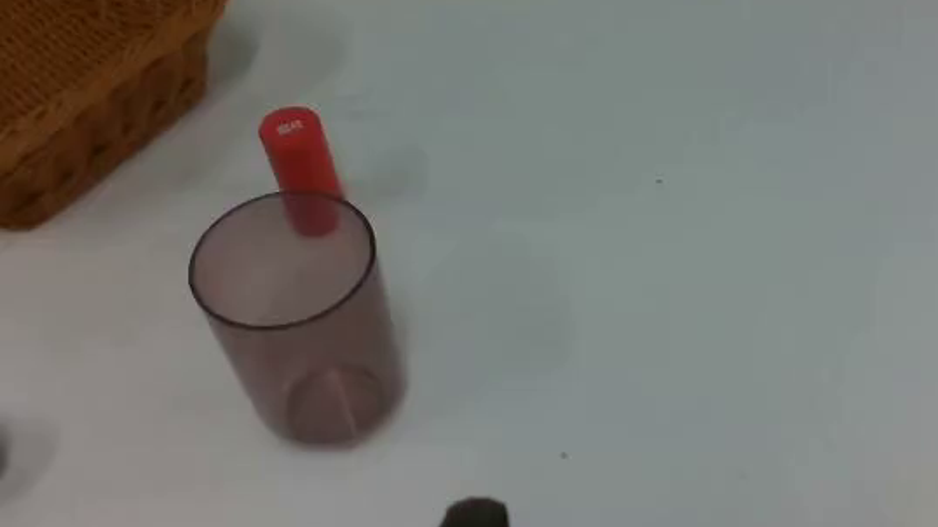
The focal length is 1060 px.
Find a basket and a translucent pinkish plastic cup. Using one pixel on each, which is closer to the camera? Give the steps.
Basket: pixel (110, 7), depth ≈ 64.2 cm
Translucent pinkish plastic cup: pixel (292, 301), depth ≈ 45.3 cm
Comparison: 45.3 < 64.2
Closer: translucent pinkish plastic cup
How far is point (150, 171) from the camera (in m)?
0.576
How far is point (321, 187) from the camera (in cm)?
51.9
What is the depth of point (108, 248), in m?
0.541
